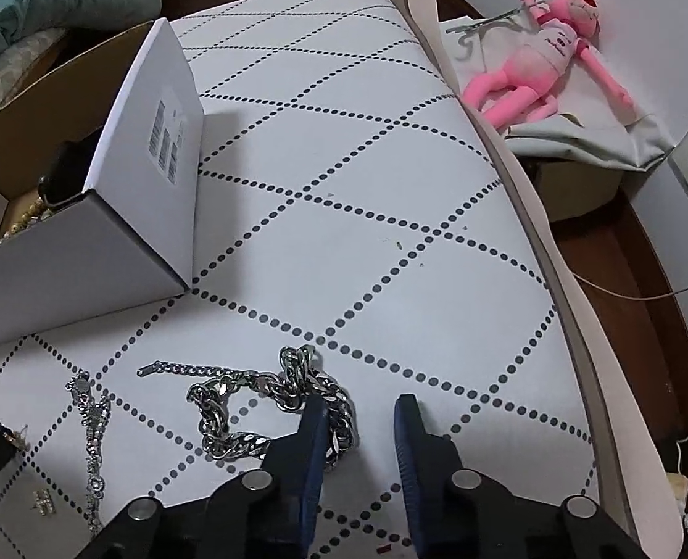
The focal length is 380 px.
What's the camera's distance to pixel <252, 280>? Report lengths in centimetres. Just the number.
15.1
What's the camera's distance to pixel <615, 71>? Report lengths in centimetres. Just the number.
46.5
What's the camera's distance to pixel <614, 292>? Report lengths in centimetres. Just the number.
57.4
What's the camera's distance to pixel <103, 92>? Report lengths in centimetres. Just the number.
16.3
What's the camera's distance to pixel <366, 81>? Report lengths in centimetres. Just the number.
19.8
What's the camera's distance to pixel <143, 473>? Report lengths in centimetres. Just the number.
12.1
